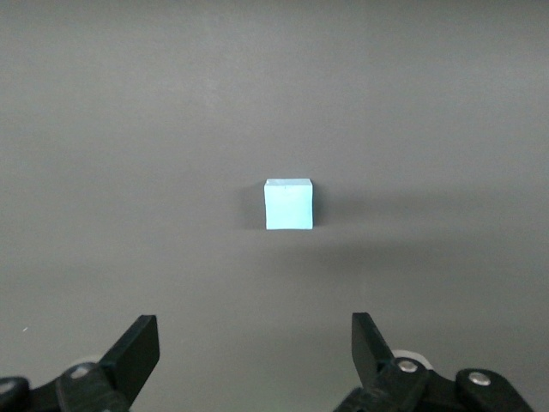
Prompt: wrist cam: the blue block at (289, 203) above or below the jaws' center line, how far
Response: Up 1.8 inches

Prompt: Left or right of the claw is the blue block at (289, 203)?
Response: Right

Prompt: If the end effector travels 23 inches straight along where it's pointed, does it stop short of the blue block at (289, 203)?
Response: No

